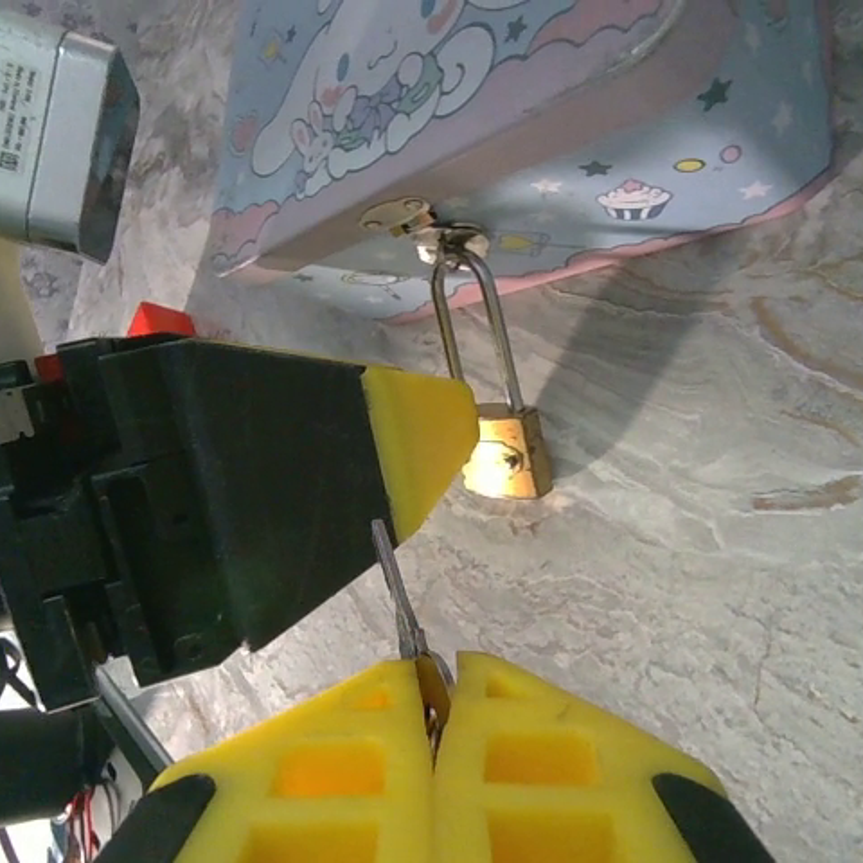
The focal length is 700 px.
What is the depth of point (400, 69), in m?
0.169
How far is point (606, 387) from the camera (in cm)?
20.0
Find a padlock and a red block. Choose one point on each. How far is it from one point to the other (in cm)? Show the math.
Padlock: at (507, 466), depth ≈ 20.3 cm
Red block: at (153, 319), depth ≈ 40.2 cm
Difference in the image plane ≈ 19.5 cm
Depth difference = 40.2 - 20.3 = 19.9 cm
Total distance = √(difference in the image plane² + depth difference²) = √(19.5² + 19.9²) = 27.9 cm
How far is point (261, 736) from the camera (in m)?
0.071
